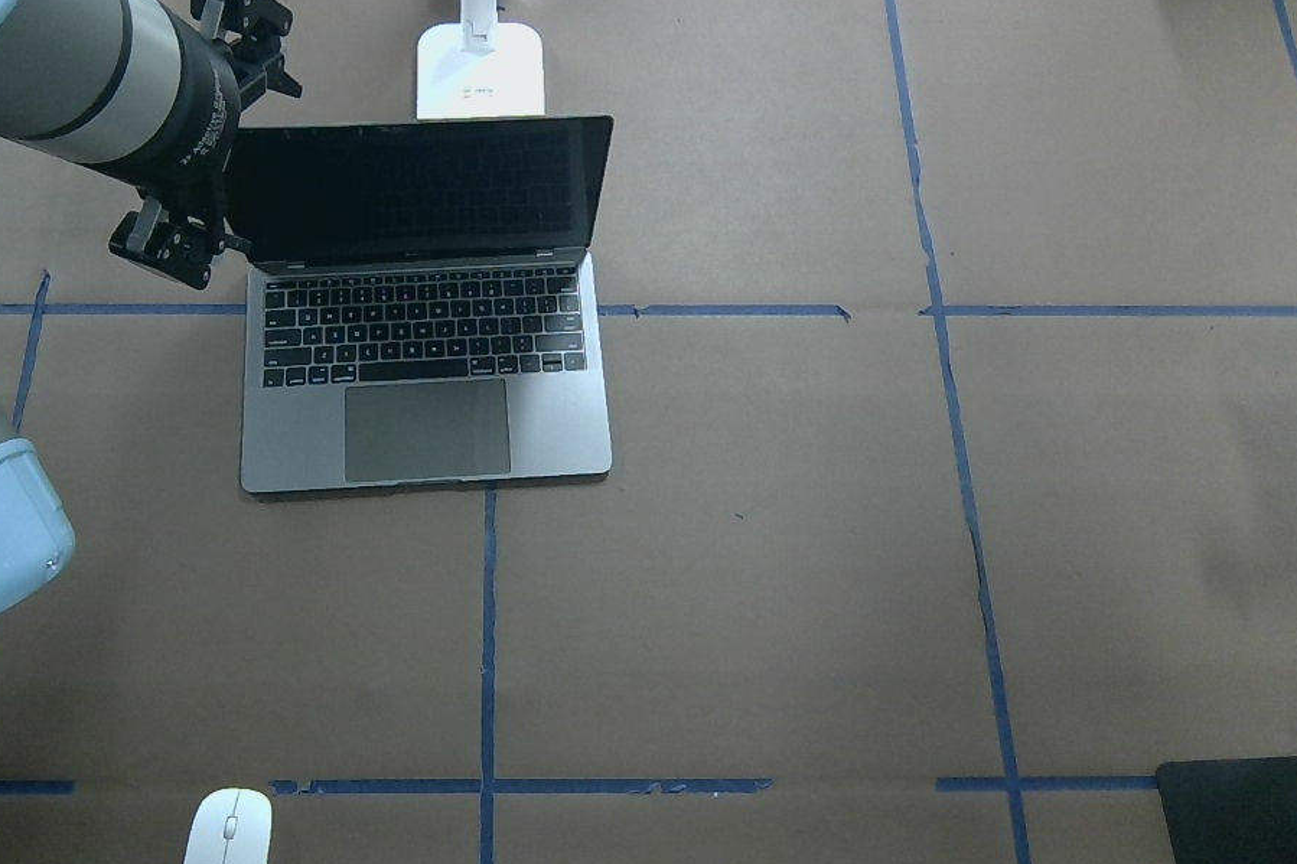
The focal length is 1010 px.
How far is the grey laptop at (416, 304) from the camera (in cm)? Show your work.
True span ~ 30.3 cm
Opposite edges: (243, 309), (588, 298)
Span in the image = sqrt((588 - 243)**2 + (309 - 298)**2) = 345 px
Distance from the camera = focal length * true span / span in the image = 1010 * 30.3 / 345 = 88.7 cm
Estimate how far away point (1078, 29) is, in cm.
101.9
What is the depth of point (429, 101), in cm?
95.2
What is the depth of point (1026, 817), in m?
0.76
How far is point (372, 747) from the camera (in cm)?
76.4
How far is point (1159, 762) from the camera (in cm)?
76.5
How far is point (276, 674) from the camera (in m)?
0.79
